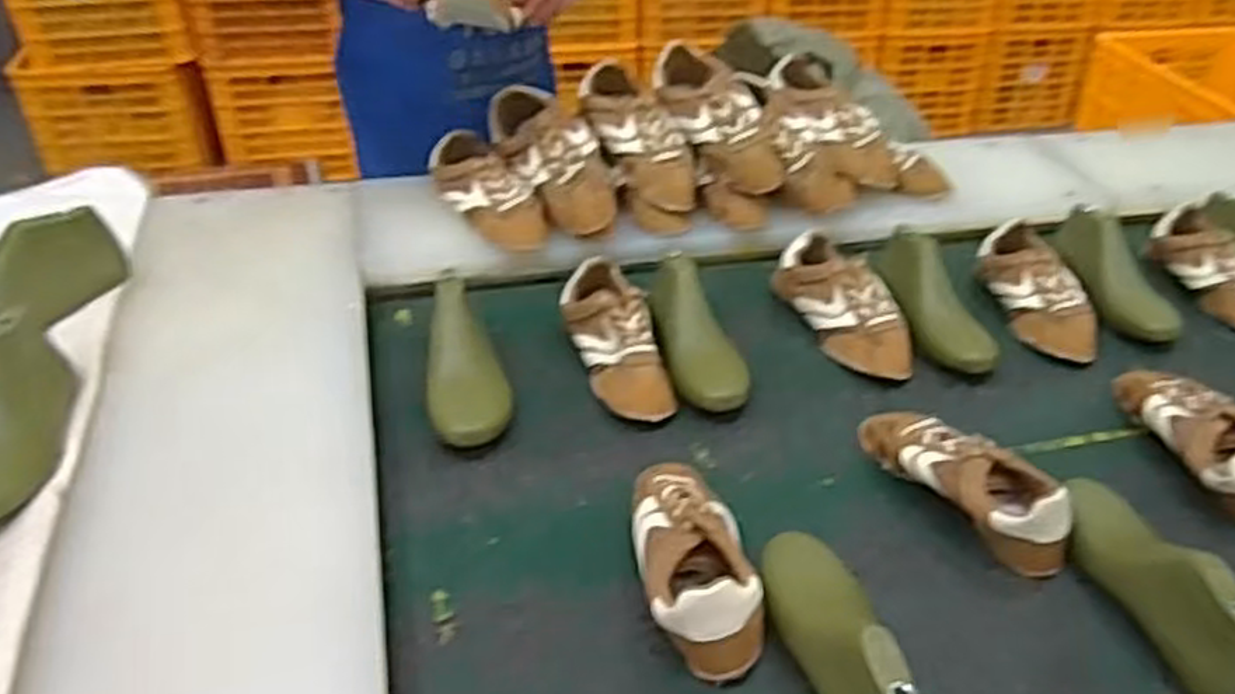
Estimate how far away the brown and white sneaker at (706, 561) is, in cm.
82.3
